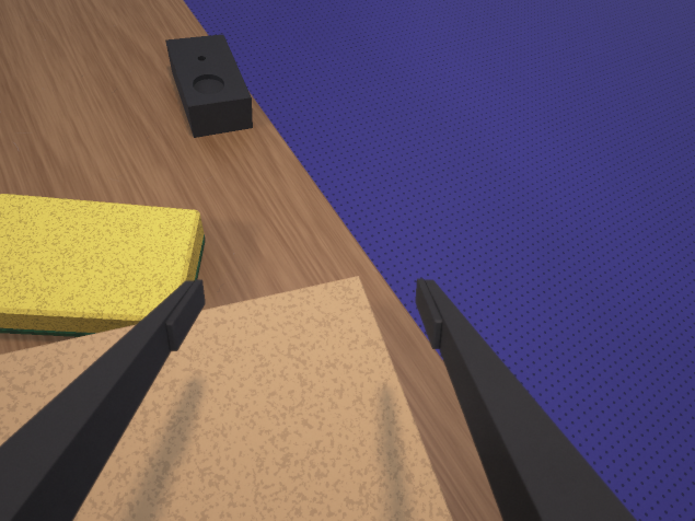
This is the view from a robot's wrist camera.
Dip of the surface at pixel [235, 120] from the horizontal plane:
90°
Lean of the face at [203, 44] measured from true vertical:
90°
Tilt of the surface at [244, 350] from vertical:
90°
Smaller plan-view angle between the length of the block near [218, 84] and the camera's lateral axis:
67°
